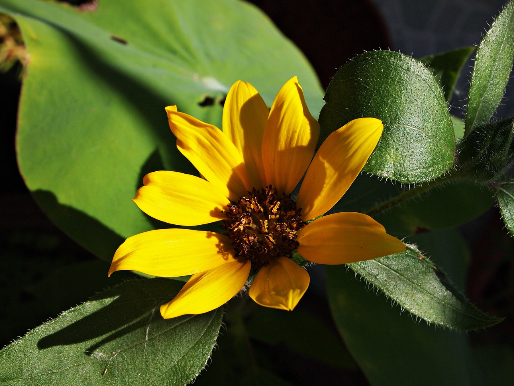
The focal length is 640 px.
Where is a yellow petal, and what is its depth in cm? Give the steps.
Pixel: (173, 252)
Opposite edges: (112, 258), (231, 249)
Apparent size = sqrt((231 - 112)**2 + (258 - 249)**2) = 119 px
Real size ~ 3.2 cm
Depth = focal length * real size / apparent size = 640 * 3.2 / 119 = 17.2 cm
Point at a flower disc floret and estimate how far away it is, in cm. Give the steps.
Pixel: (264, 226)
Opposite edges: (236, 257), (290, 195)
Apparent size = sqrt((290 - 236)**2 + (257 - 195)**2) = 82 px
Real size ~ 2.4 cm
Depth = focal length * real size / apparent size = 640 * 2.4 / 82 = 18.7 cm
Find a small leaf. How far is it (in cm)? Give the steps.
Pixel: (423, 290)
Opposite edges: (351, 263), (492, 325)
Apparent size = sqrt((492 - 351)**2 + (325 - 263)**2) = 154 px
Real size ~ 4.0 cm
Depth = focal length * real size / apparent size = 640 * 4.0 / 154 = 16.6 cm
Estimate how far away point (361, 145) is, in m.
0.16
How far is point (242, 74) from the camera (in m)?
0.27
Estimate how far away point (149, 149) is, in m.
0.23
